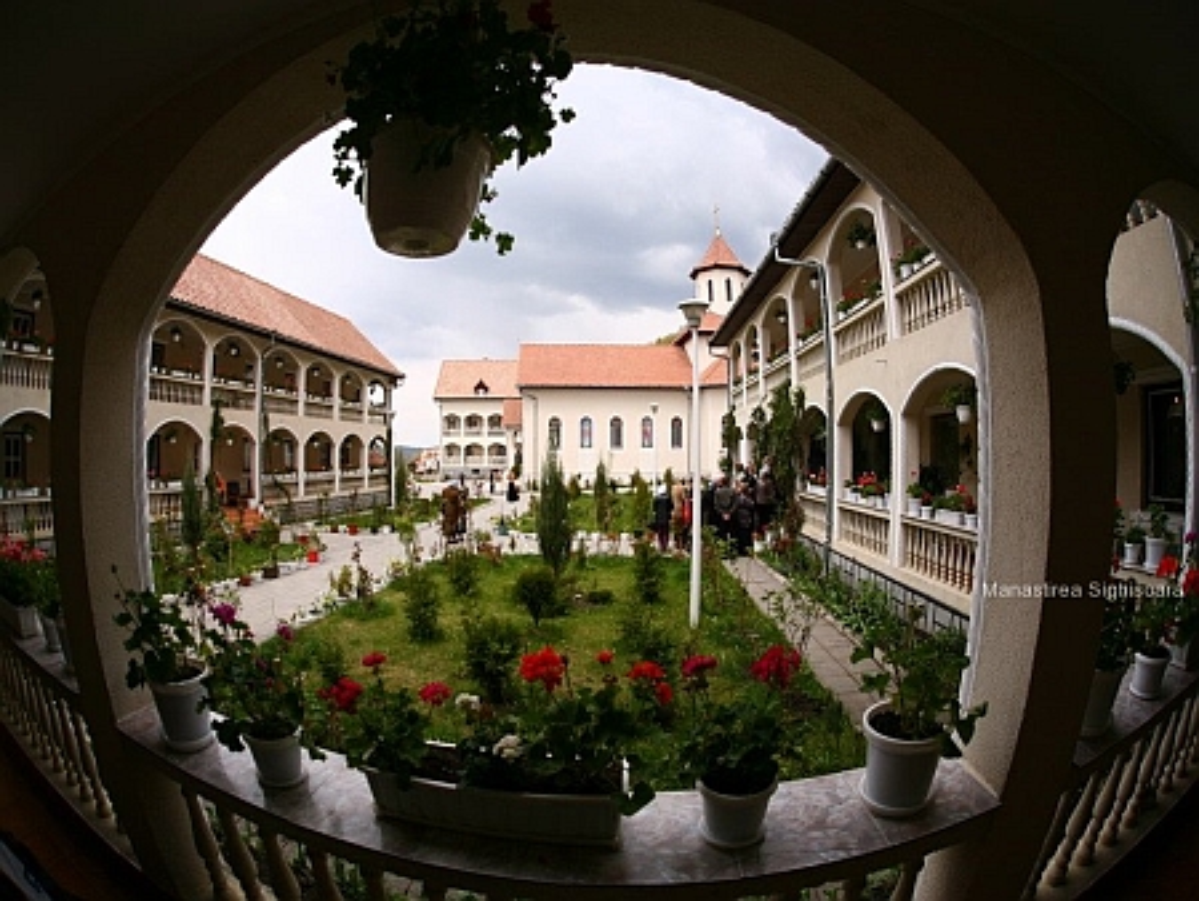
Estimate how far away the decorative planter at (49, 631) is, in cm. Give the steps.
Opposite edges: (46, 616), (53, 653)
True span ~ 17.6 cm
Span in pixels = sqrt((53 - 46)**2 + (653 - 616)**2) = 38 px
Focal length ~ 640 px
Distance from the camera = focal length * true span / span in pixels = 640 * 17.6 / 38 = 296.4 cm
